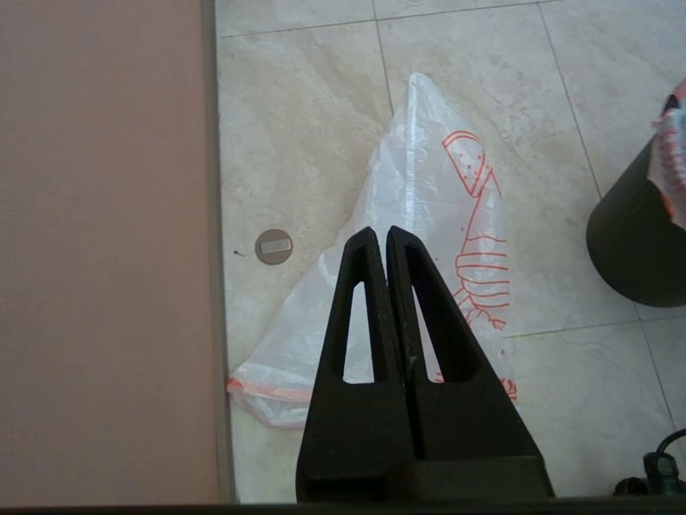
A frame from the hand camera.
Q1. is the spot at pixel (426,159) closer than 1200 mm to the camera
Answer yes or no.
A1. yes

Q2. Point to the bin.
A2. (634,250)

